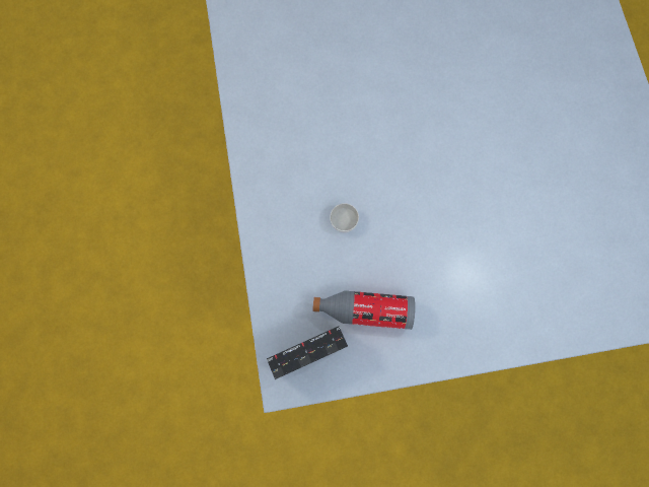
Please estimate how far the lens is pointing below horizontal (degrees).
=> approximately 77 deg
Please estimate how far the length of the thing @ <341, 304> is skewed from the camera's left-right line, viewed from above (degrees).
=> approximately 5 deg
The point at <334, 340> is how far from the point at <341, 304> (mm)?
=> approximately 79 mm
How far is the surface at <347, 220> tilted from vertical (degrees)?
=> approximately 90 deg
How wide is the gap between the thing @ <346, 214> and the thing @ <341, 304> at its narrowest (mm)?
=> approximately 127 mm
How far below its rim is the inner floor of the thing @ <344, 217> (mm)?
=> approximately 24 mm
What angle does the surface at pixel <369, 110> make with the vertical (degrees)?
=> approximately 90 deg
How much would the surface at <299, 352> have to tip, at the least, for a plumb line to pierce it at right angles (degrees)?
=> approximately 0 deg
